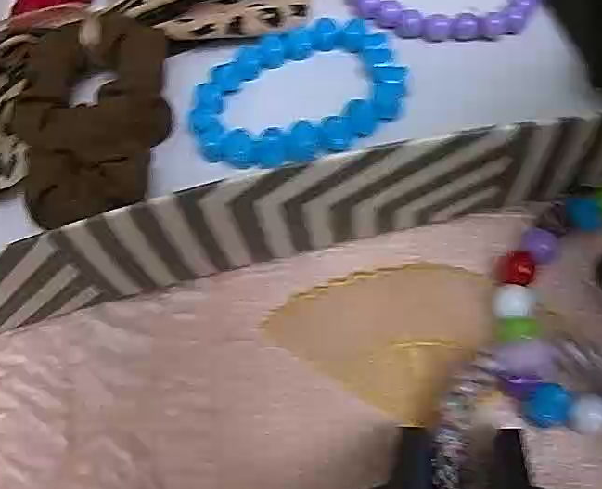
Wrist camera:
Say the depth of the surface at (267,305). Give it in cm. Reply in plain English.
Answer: Looking through the camera, the surface at (267,305) is about 14.0 cm away.
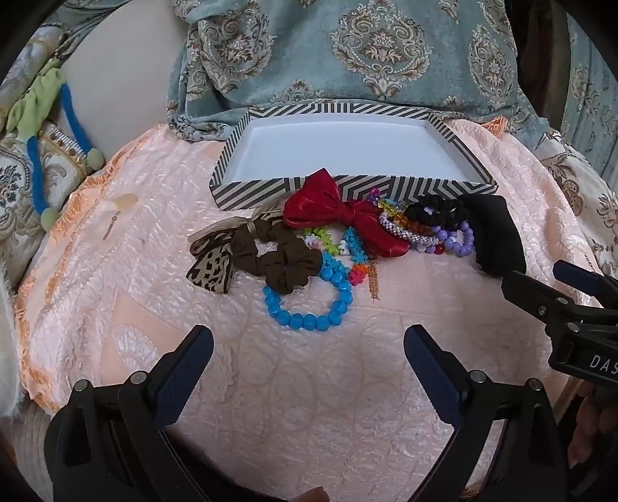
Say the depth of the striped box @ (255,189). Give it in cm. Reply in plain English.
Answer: Looking through the camera, the striped box @ (255,189) is about 22.1 cm away.
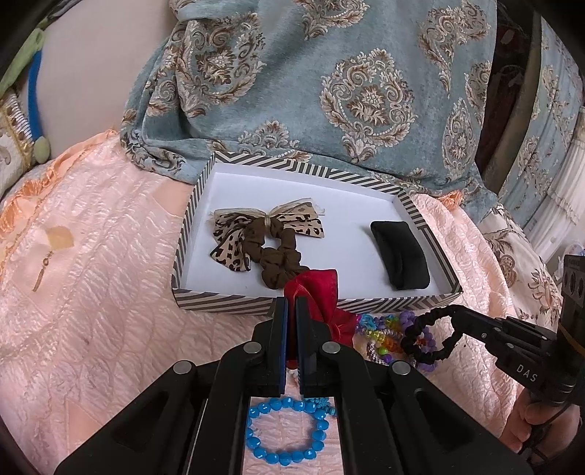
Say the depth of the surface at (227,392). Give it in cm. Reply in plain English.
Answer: Looking through the camera, the surface at (227,392) is about 5.4 cm away.
